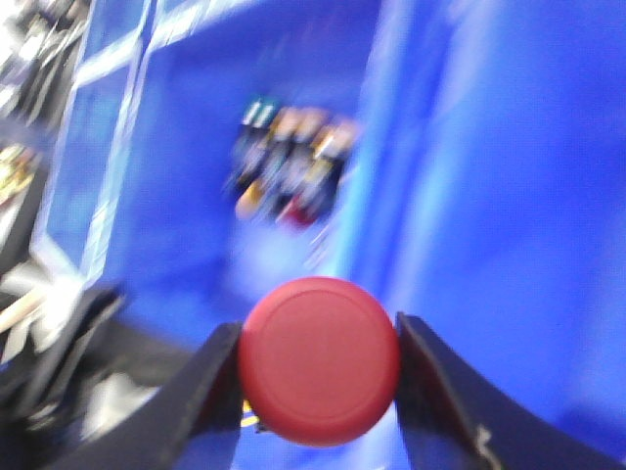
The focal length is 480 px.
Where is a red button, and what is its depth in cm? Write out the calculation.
Pixel: (320, 352)
Edge pixels: (318, 277), (318, 446)
Apparent size = 446 - 277 = 169 px
Real size ≈ 3.4 cm
Distance from the camera = focal length * real size / apparent size = 480 * 3.4 / 169 = 9.7 cm
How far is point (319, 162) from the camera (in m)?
0.50
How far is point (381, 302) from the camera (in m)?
0.20
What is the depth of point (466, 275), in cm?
20.9
